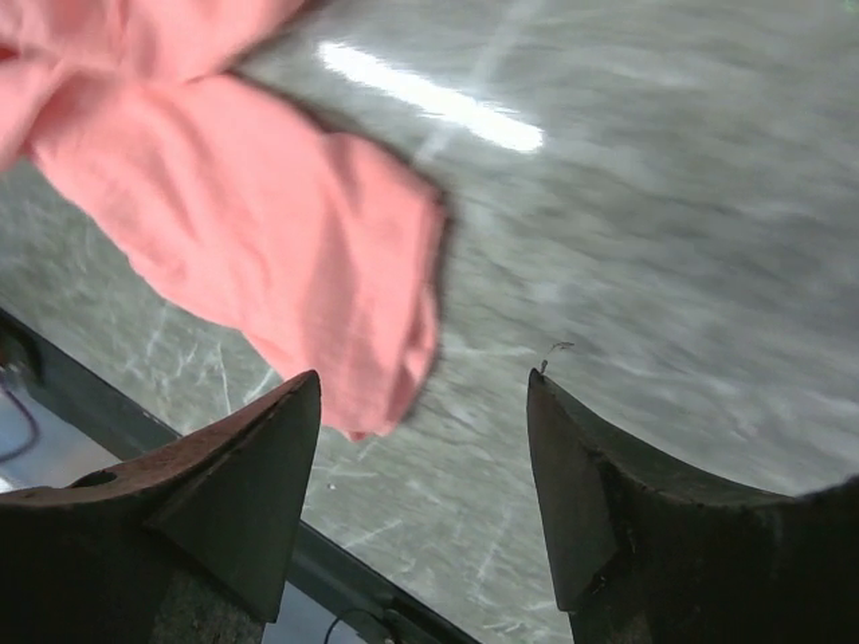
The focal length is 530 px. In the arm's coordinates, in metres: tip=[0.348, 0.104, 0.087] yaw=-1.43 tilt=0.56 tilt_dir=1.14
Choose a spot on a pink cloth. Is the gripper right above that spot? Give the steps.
Pink cloth: at (287, 231)
Going straight down, the gripper lands at: (518, 273)
Error right in the picture ≈ -0.102 m
Error up in the picture ≈ 0.003 m
Picture right, in the arm's axes = (cos(yaw), sin(yaw)) = (cos(-1.43), sin(-1.43)) = (0.140, -0.990)
Picture up, in the arm's axes = (-sin(yaw), cos(yaw)) = (0.990, 0.140)
Move = error right × picture right + error up × picture up = -0.102 × (0.140, -0.990) + 0.003 × (0.990, 0.140) = (-0.011, 0.101) m
New position = tip + move = (0.348, 0.104) + (-0.011, 0.101) = (0.337, 0.205) m
Distance to move = √((-0.011)² + 0.101²) = 0.102 m
Lined up (within 0.02 m)? 0.102 ≥ 0.02, so no
